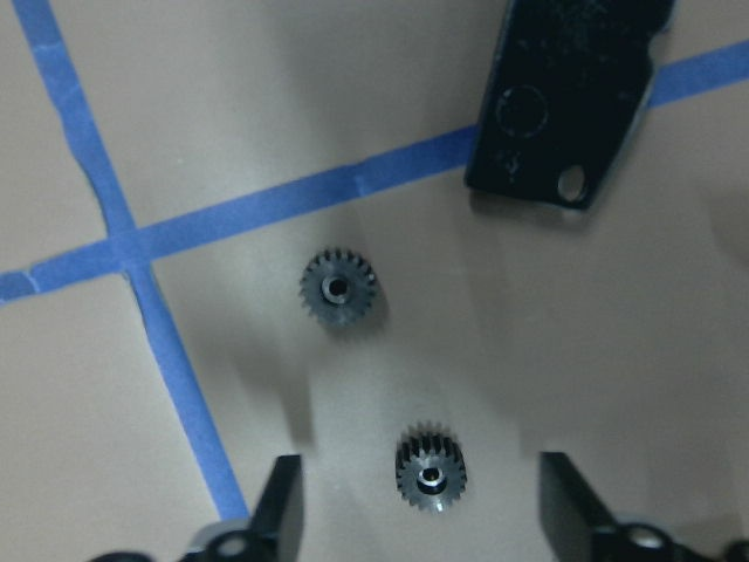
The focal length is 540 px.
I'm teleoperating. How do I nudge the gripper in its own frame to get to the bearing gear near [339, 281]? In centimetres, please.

Left 2.3 cm, then up 5.8 cm, then back 0.0 cm

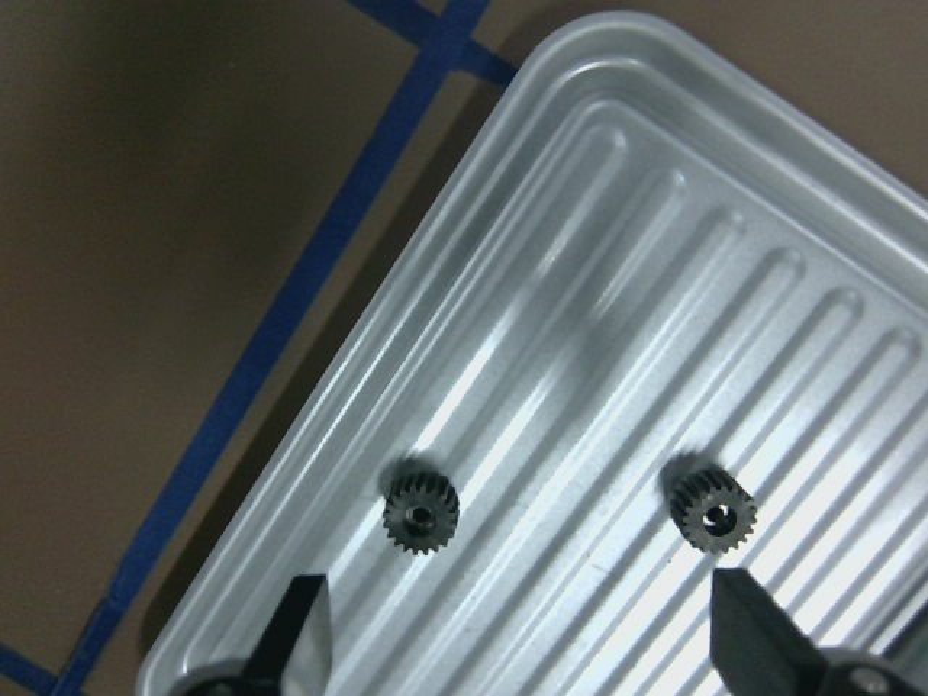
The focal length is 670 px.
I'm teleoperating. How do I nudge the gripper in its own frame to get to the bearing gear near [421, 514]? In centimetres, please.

Left 2.5 cm, then up 0.5 cm, then forward 3.7 cm

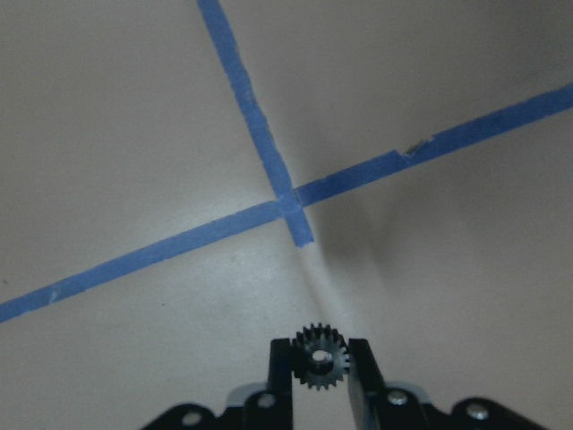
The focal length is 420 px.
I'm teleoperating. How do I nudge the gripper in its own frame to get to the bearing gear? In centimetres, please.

Right 0.1 cm, then up 0.6 cm, then back 0.1 cm

